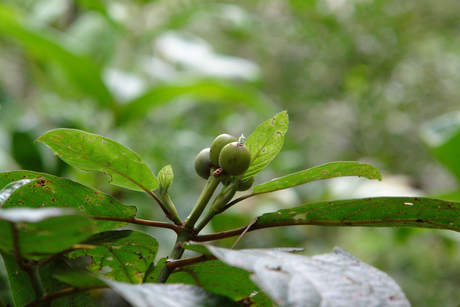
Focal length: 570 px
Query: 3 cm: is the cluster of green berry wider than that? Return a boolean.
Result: false
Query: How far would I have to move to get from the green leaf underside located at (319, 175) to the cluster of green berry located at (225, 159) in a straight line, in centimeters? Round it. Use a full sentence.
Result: The distance of the green leaf underside located at (319, 175) from the cluster of green berry located at (225, 159) is about 3 cm.
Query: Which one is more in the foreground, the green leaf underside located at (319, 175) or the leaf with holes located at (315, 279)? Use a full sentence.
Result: Looking at the green leaf underside located at (319, 175) and the leaf with holes located at (315, 279), the camera sits closer to the leaf with holes.
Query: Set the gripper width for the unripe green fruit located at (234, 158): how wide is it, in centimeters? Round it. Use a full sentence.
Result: The real width of the unripe green fruit located at (234, 158) is roughly 1 cm.
